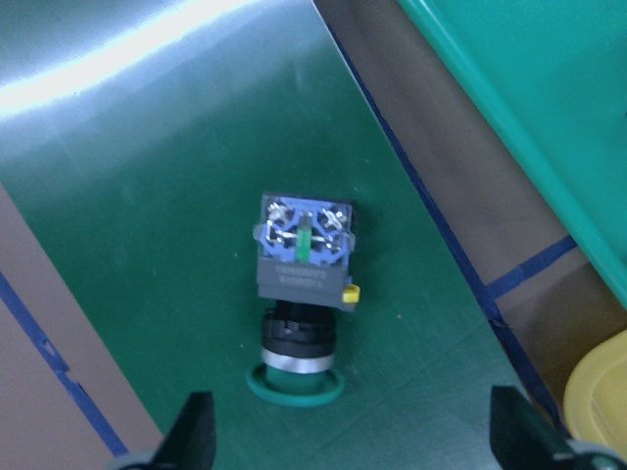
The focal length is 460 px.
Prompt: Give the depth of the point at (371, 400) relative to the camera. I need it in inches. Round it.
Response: I'd say 8 in.

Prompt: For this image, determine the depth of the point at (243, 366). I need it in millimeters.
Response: 197 mm or so.

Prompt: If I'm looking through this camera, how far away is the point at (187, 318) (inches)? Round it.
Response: That's 8 in.

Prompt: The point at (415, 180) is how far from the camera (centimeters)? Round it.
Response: Approximately 25 cm.

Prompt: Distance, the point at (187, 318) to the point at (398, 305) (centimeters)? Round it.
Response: About 9 cm apart.

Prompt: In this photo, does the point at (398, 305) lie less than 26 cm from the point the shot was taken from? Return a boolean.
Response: true

